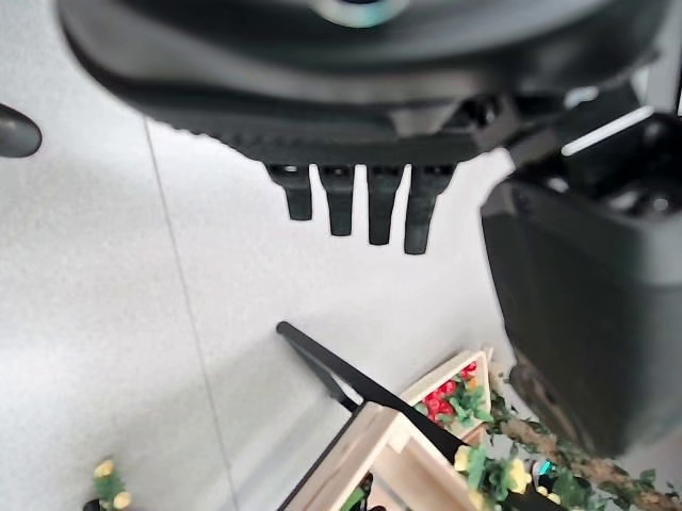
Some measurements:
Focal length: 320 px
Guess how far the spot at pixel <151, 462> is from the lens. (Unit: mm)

about 581 mm

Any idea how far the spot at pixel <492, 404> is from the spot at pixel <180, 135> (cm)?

about 123.8 cm

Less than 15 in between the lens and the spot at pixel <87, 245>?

no

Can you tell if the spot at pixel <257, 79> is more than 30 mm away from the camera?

yes

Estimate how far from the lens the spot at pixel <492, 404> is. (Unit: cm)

about 117.0 cm

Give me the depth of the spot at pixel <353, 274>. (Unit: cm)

about 84.7 cm

